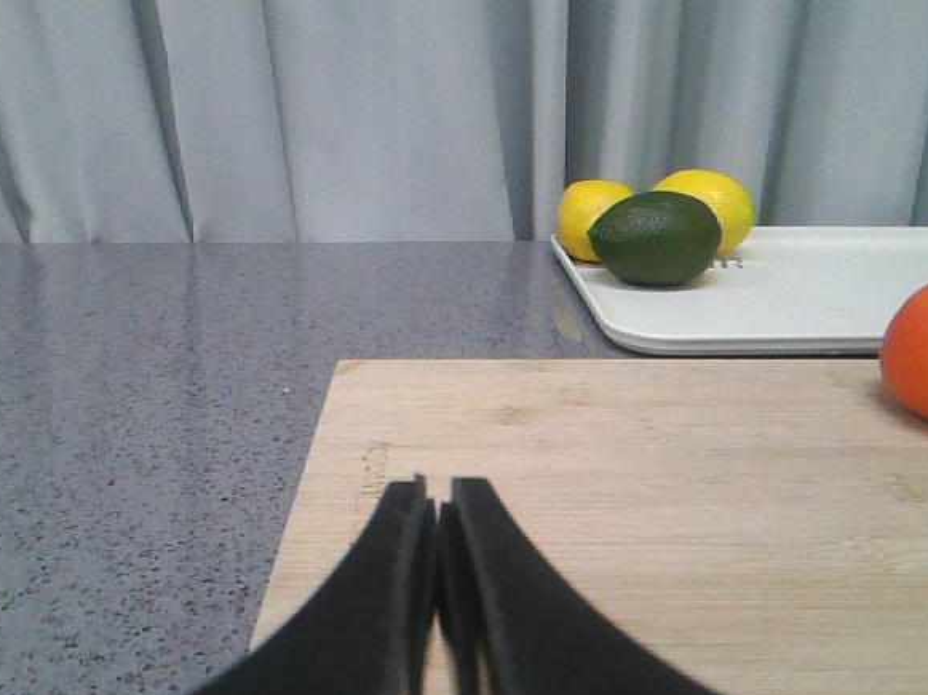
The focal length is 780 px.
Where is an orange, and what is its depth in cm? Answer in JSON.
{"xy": [912, 352], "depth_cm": 32.1}
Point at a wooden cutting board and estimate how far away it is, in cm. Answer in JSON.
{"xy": [746, 510], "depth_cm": 26.2}
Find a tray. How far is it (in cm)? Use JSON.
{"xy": [799, 291], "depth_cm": 53.4}
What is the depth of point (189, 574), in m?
0.254
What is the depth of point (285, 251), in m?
0.659
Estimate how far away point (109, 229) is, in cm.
67.1
